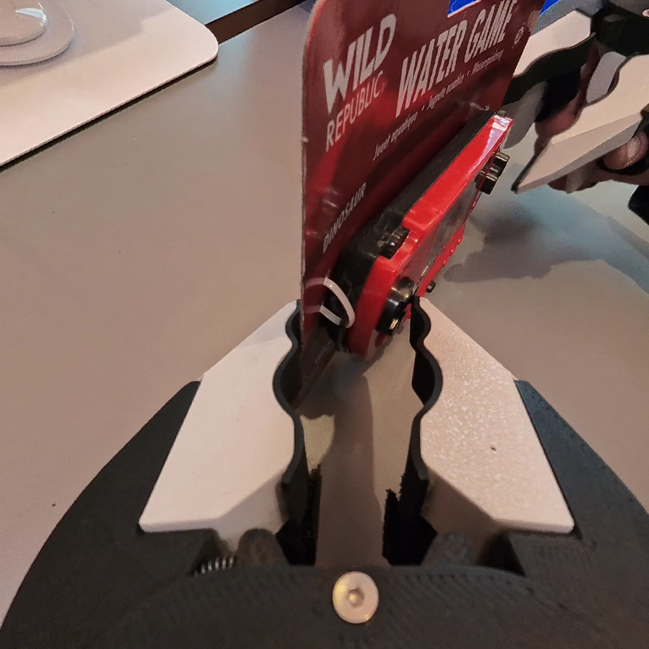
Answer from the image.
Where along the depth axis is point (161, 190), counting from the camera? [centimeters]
21.4 cm.
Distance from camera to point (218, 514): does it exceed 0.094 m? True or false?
false
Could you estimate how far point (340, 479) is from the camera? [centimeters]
16.1 cm.
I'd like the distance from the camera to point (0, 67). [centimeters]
It's roughly 22.1 cm from the lens.
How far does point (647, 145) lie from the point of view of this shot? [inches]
Point (647, 145) sits about 7.7 in away.
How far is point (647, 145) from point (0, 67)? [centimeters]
Somewhere around 35.5 cm.
